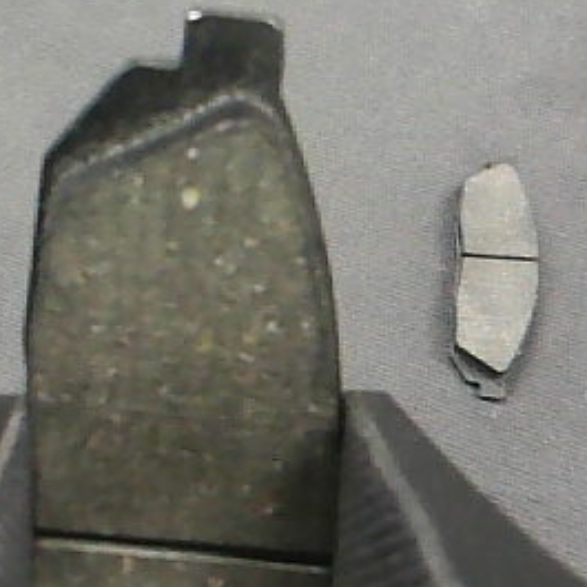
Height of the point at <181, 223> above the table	36.5 centimeters
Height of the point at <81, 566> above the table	34.5 centimeters
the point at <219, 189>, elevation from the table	36.6 centimeters
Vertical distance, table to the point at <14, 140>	0.0 centimeters
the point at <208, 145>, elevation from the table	36.9 centimeters
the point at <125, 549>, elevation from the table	34.6 centimeters
